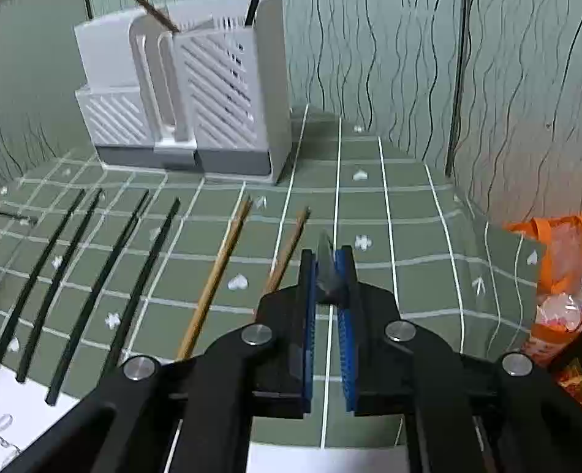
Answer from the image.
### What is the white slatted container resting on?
The white slatted container is on the green cloth with its grey base down.

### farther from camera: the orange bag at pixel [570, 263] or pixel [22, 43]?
pixel [22, 43]

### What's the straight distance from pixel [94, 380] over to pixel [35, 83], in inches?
31.9

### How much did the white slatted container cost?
Can't tell from the photo

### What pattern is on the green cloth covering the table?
A grid of pale, broken lines

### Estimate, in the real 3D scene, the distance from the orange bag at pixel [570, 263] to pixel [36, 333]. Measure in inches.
29.2

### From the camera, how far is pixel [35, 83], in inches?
27.8

